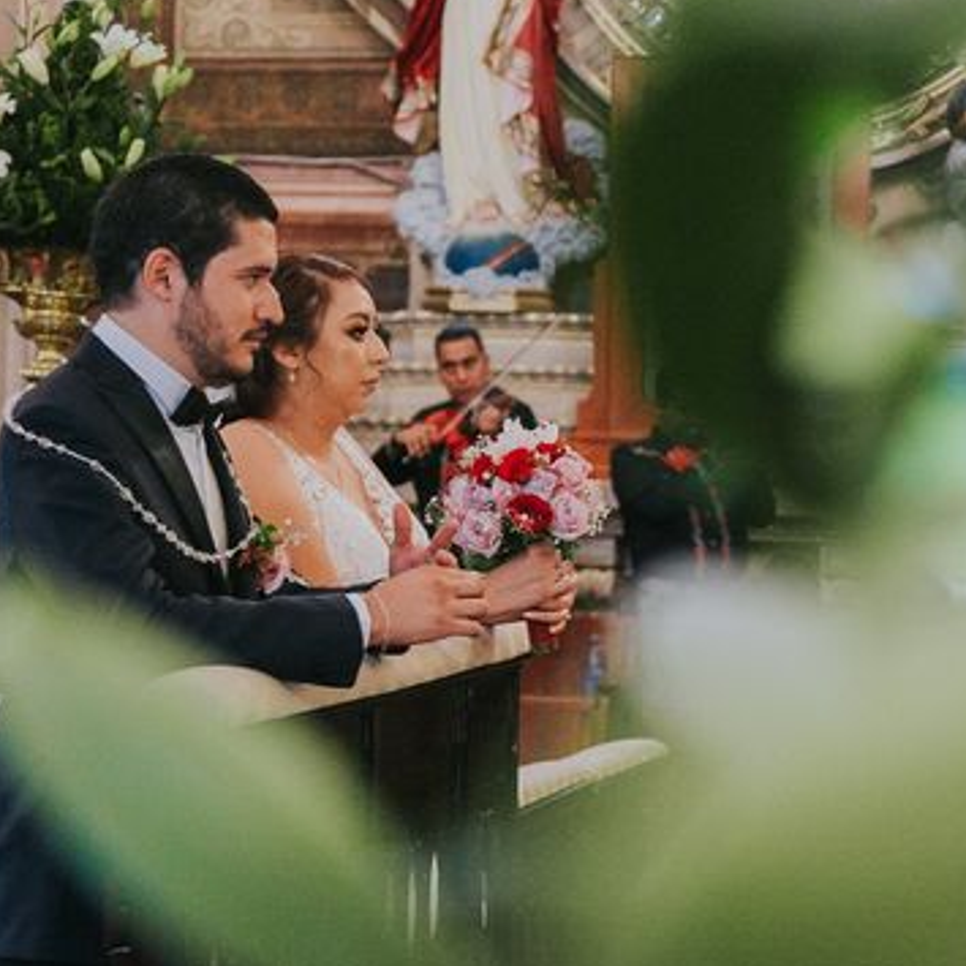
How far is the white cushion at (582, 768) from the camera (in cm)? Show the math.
Edges: (516, 792), (666, 747)
Real span ≈ 18.4 cm
Apparent span = √((666 - 516)² + (792 - 747)²) = 157 px
Focal length ≈ 2060 px
Depth = focal length × real span / apparent span = 2060 × 18.4 / 157 = 241.4 cm
